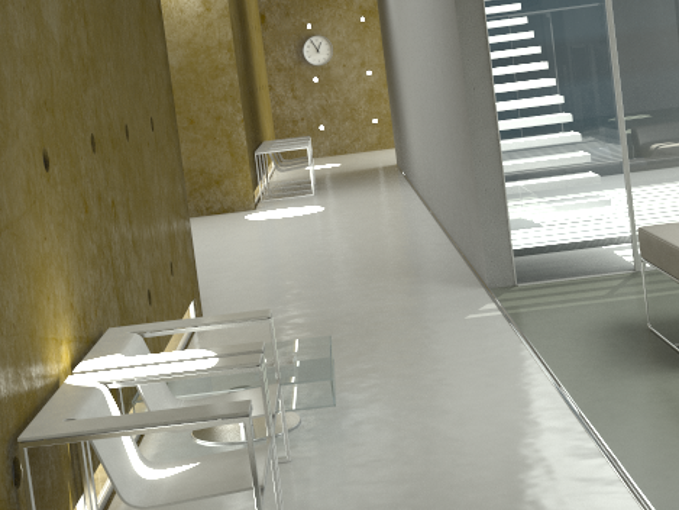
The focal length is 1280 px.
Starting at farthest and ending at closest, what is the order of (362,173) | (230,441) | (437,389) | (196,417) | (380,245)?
(362,173), (380,245), (437,389), (230,441), (196,417)

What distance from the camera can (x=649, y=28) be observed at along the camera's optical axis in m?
8.71

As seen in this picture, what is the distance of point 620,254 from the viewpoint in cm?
897

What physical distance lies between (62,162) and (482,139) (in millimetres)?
4304

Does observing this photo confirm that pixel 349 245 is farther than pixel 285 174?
No

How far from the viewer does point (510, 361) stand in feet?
22.6

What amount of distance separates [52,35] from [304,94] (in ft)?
61.3

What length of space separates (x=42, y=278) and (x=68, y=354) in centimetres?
41

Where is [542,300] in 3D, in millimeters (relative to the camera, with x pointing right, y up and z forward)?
(1301, -288, 8372)

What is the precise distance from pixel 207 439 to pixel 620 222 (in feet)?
13.1

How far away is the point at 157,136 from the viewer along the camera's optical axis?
794cm

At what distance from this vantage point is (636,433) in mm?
5433

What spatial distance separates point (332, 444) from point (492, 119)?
3680mm

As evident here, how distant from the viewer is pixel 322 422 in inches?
242

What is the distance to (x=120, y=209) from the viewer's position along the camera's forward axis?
634 cm

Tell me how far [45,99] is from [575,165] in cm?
483

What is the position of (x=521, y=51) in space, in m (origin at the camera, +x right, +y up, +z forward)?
(1.24, 1.39, 8.76)

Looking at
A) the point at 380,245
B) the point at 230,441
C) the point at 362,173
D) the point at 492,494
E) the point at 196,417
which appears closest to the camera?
the point at 196,417

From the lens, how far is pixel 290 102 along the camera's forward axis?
23781 millimetres

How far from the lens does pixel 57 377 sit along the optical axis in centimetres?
462

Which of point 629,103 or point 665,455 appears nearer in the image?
point 665,455

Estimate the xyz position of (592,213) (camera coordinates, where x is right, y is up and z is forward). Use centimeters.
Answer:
(174, 29, 893)

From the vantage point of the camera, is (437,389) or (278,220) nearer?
(437,389)
